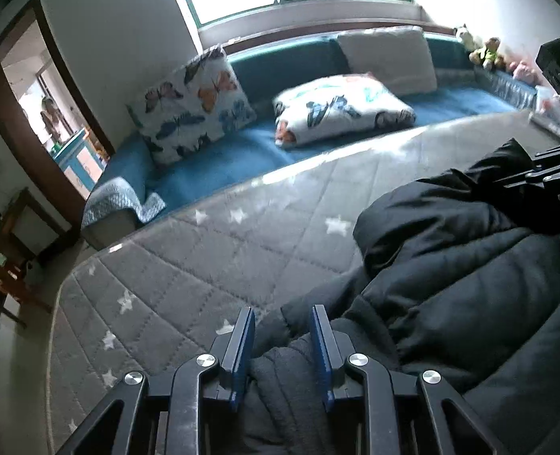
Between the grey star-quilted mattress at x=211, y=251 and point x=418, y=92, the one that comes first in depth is the grey star-quilted mattress at x=211, y=251.
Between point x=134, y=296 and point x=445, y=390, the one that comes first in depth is point x=445, y=390.
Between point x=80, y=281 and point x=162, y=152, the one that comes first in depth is point x=80, y=281.
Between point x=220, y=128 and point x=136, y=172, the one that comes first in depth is point x=136, y=172.
